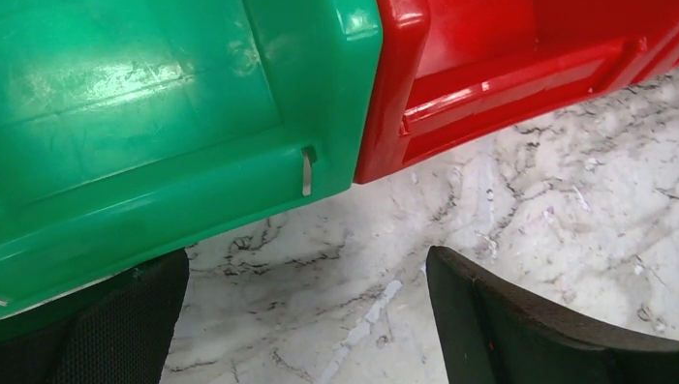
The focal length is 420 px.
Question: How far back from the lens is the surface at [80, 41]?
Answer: Around 13.2 centimeters.

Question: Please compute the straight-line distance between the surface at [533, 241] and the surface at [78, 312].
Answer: Around 19.4 centimeters.

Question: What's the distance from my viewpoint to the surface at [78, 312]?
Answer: Around 8.3 centimeters.

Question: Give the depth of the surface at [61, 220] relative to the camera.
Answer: Around 9.6 centimeters.

